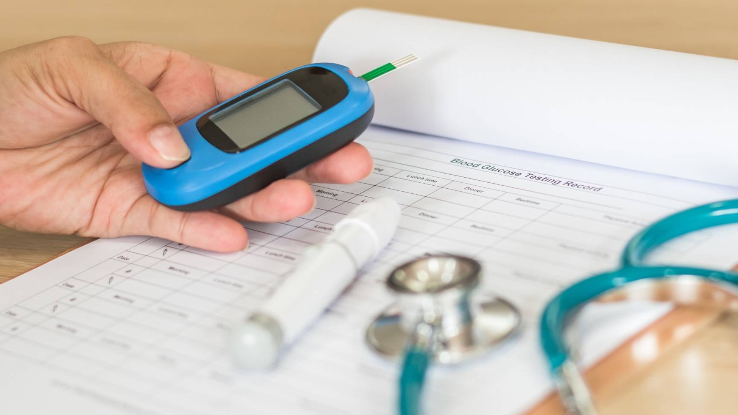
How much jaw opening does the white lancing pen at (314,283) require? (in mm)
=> ~17 millimeters.
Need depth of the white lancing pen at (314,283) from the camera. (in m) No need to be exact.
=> ~0.39 meters.
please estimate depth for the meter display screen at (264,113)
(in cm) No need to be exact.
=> ~47 centimeters.
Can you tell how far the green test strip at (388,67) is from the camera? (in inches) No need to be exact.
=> ~20 inches.
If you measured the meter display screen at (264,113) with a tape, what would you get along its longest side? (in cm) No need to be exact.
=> ~4 centimeters.
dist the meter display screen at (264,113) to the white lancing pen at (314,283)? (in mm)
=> ~99 millimeters.
